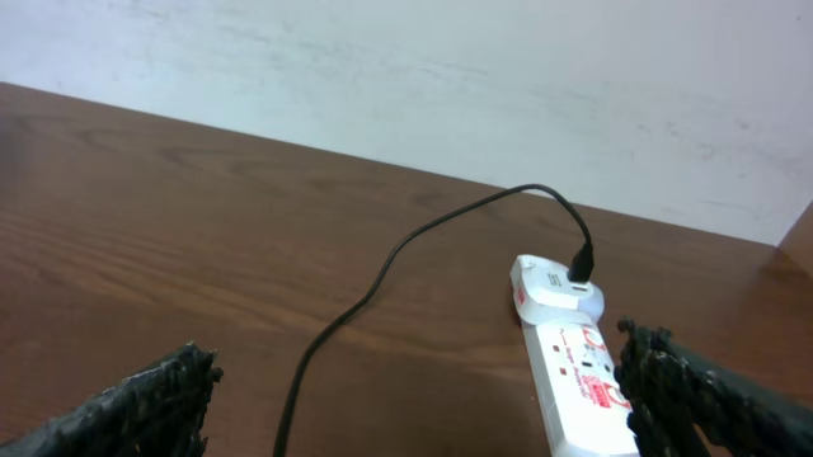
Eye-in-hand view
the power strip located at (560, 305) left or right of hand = Right.
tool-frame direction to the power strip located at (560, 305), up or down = Down.
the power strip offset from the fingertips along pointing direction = 203 mm.
